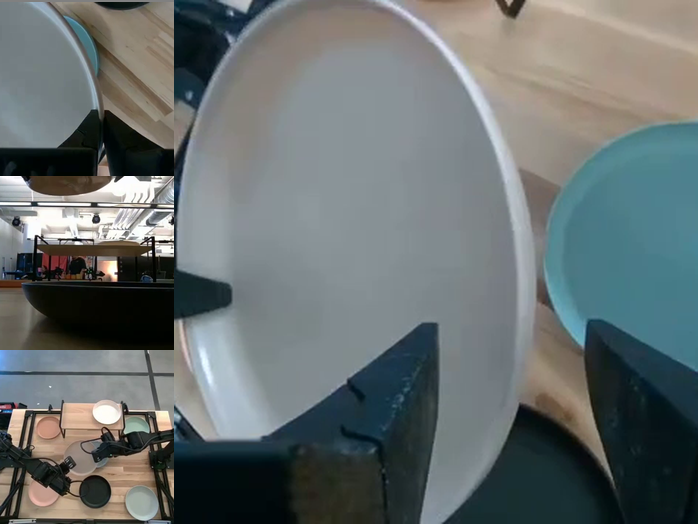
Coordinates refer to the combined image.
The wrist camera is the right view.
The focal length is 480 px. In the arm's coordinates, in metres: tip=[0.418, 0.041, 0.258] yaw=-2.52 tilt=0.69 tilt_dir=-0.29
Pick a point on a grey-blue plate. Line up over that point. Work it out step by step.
Grey-blue plate: pixel (695, 246)
Spot straight below the gripper: (650, 341)
Error right in the image ≈ 0.034 m
Error up in the image ≈ 0.067 m
Image right, in the arm's axes = (cos(yaw), sin(yaw)) = (cos(-2.52), sin(-2.52)) = (-0.813, -0.582)
Image up, in the arm's axes = (-sin(yaw), cos(yaw)) = (0.582, -0.813)
Move = error right × image right + error up × image up = 0.034 × (-0.813, -0.582) + 0.067 × (0.582, -0.813) = (0.011, -0.074) m
Target = tip + move = (0.418, 0.041) + (0.011, -0.074) = (0.429, -0.033) m
Distance to move = √(0.011² + (-0.074)²) = 0.075 m
Lined up before the move (within 0.02 m)? 0.075 ≥ 0.02, so no
